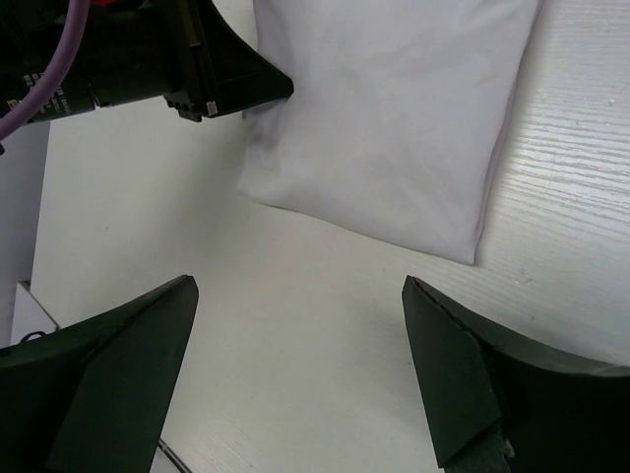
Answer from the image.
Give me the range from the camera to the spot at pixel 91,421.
80 millimeters
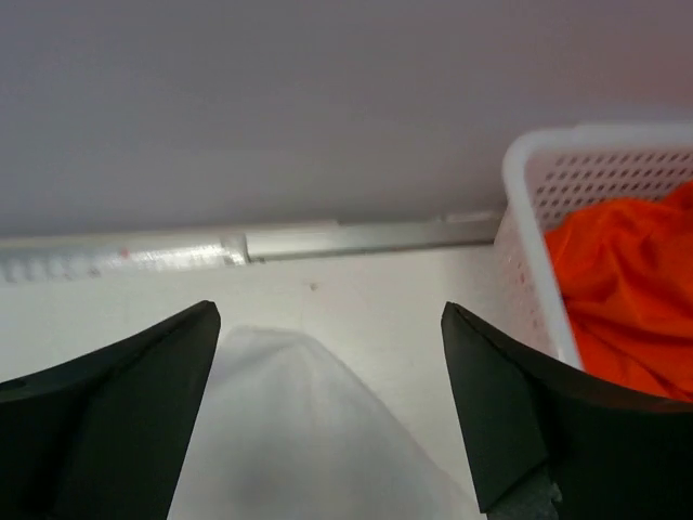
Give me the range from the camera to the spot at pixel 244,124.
219 millimeters
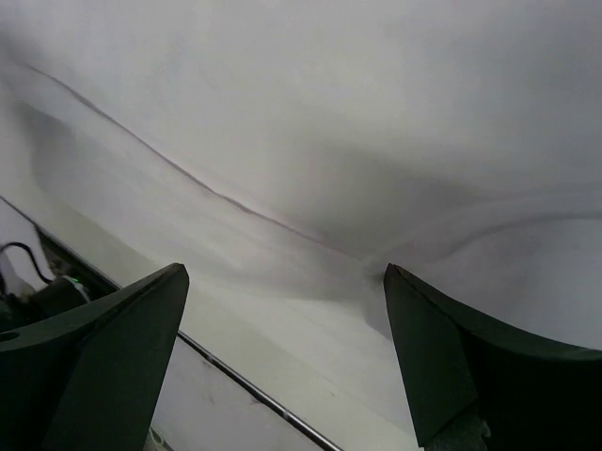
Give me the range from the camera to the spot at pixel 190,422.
522 millimeters
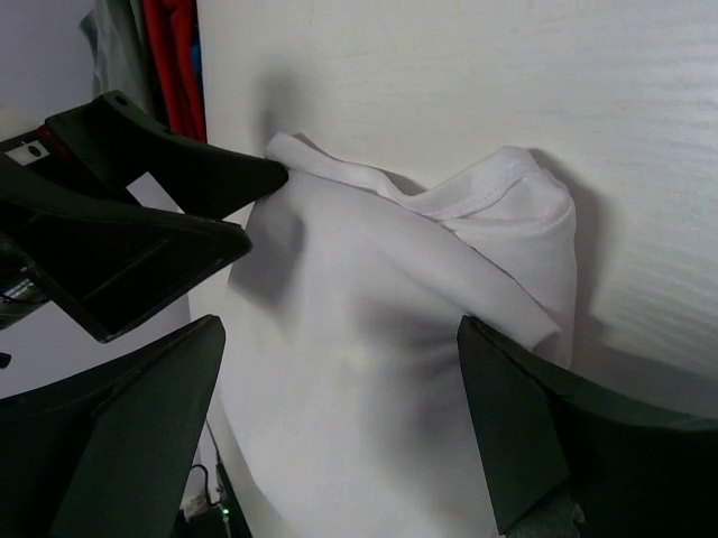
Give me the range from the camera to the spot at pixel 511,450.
100 millimeters
